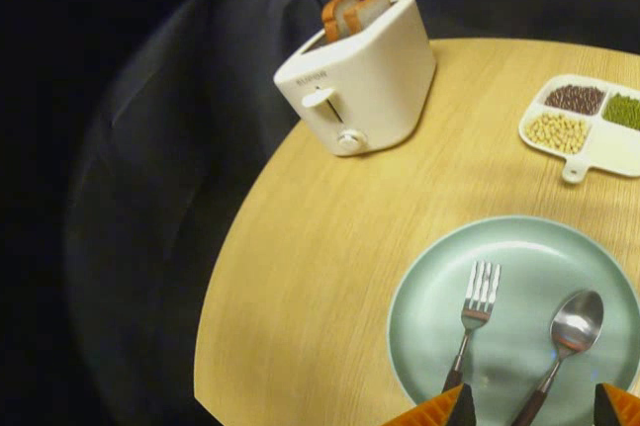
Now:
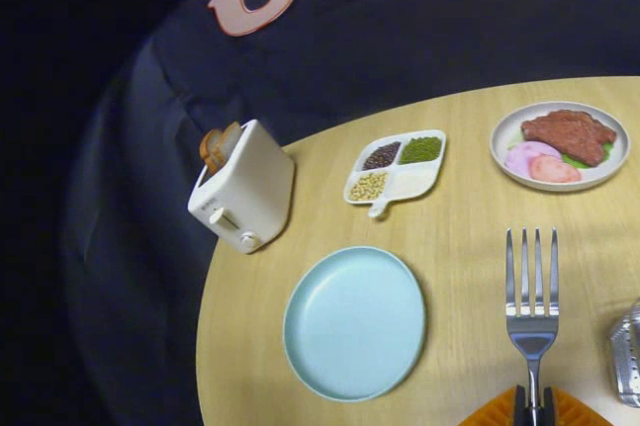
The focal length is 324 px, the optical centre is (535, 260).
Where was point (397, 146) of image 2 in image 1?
[598, 95]
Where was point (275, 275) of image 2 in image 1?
[377, 199]
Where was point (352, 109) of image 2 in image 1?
[524, 28]
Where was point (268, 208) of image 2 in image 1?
[395, 106]
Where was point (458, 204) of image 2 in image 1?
out of view
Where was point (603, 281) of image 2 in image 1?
out of view
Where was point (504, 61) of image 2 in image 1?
out of view
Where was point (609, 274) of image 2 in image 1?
out of view
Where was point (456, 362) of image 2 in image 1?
hidden
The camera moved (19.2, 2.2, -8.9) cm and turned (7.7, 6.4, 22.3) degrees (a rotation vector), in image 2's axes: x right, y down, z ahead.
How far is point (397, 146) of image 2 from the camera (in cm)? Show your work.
Match in image 1: (598, 95)
Lens distortion: too large to triangulate
Depth: about 48.7 cm
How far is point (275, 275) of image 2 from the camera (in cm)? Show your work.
Match in image 1: (377, 199)
Lens distortion: too large to triangulate
Depth: about 39.7 cm
